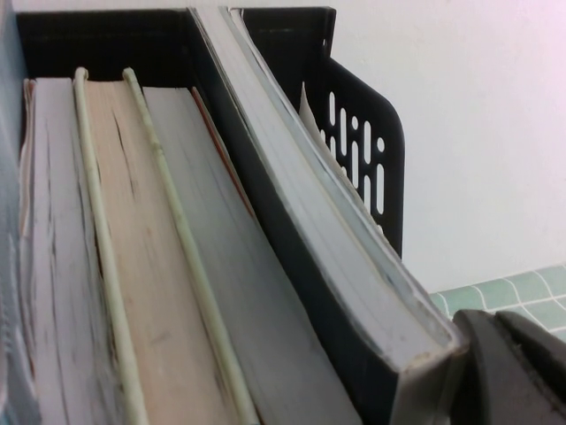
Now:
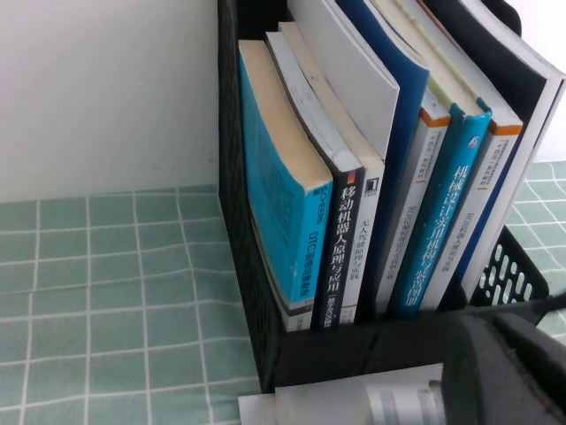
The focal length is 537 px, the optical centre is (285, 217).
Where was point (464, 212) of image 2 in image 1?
out of view
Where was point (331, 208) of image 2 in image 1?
out of view
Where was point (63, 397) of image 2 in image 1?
out of view
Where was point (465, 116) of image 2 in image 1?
out of view
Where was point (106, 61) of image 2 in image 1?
out of view
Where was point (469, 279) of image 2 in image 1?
out of view
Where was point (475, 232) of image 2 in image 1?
out of view
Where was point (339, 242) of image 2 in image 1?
out of view
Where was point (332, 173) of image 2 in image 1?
out of view
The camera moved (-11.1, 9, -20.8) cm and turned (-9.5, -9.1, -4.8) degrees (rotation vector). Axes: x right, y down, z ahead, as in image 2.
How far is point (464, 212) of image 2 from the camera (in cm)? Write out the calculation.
In image 1: out of view, so can't triangulate
Estimated depth ≈ 40.4 cm
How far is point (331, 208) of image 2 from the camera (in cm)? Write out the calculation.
In image 1: out of view, so can't triangulate
Estimated depth ≈ 34.6 cm
